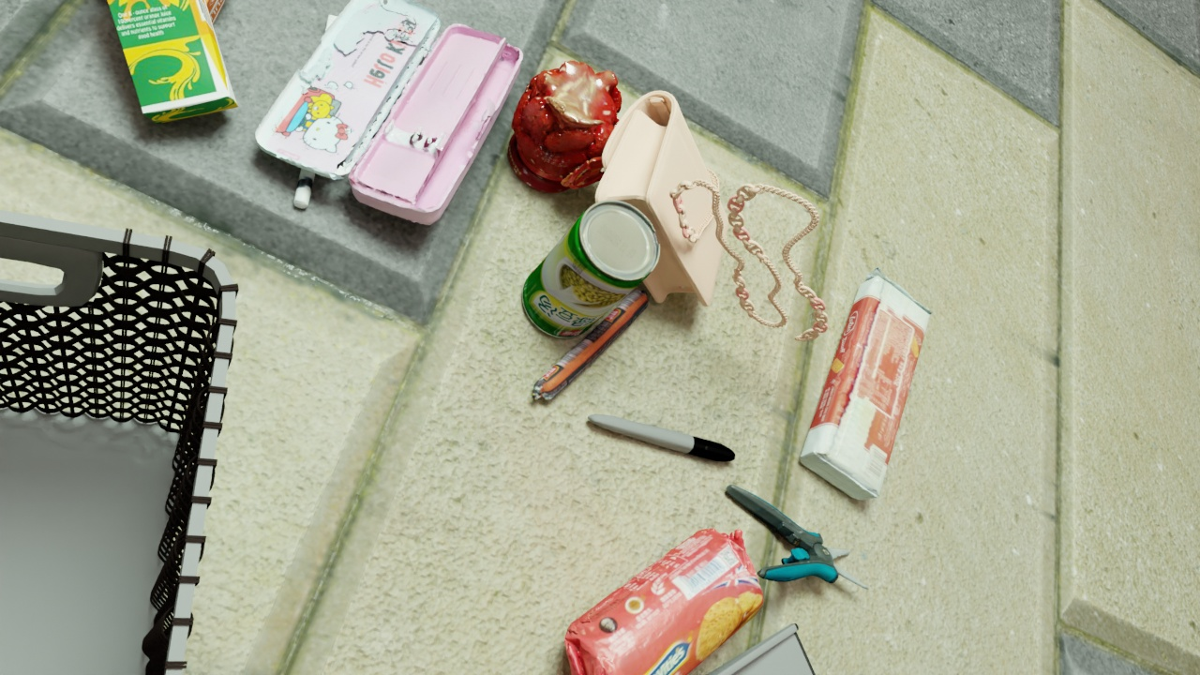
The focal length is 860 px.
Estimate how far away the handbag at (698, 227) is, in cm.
70.2
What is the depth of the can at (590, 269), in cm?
67.1
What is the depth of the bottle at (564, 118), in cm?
72.1
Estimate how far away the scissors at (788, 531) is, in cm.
71.8
